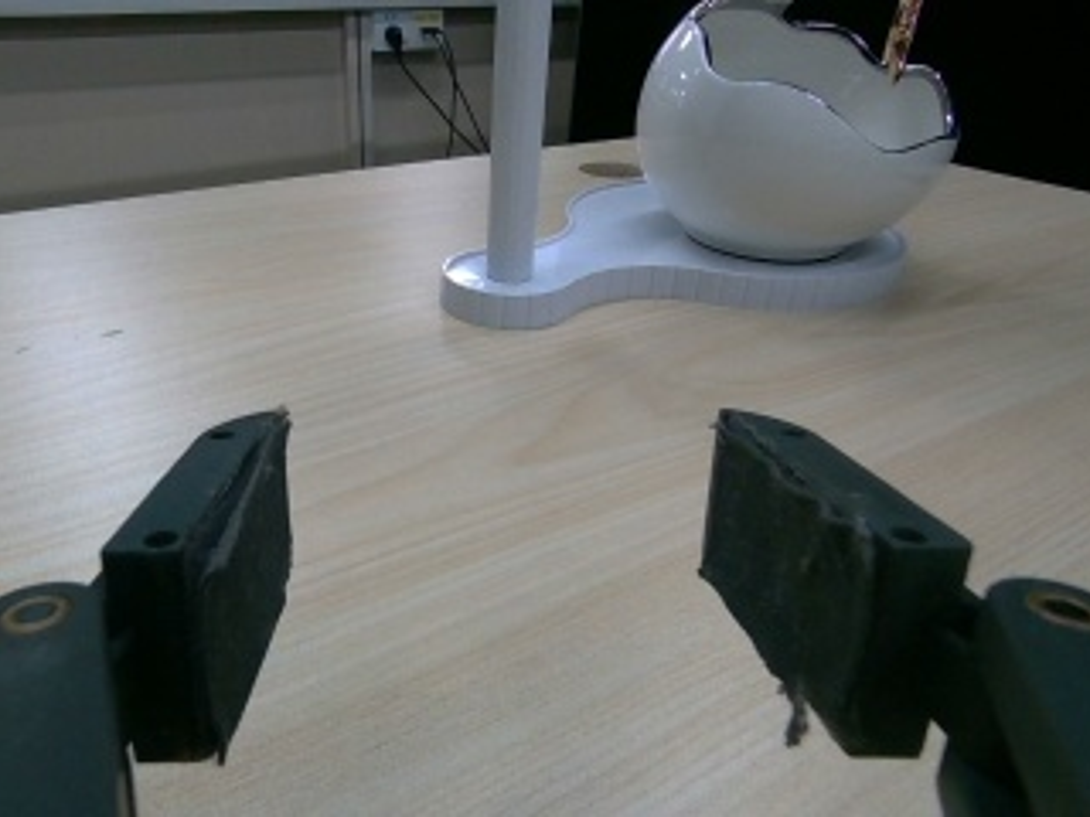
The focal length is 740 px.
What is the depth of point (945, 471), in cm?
22.1
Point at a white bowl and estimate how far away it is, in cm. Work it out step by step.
Location: (795, 148)
Edges: (649, 79), (918, 204)
Apparent size = sqrt((918 - 649)^2 + (204 - 79)^2) = 297 px
True size: about 12.4 cm
Depth = focal length * true size / apparent size = 740 * 12.4 / 297 = 30.9 cm
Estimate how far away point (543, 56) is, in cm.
26.7
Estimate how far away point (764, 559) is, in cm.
8.8
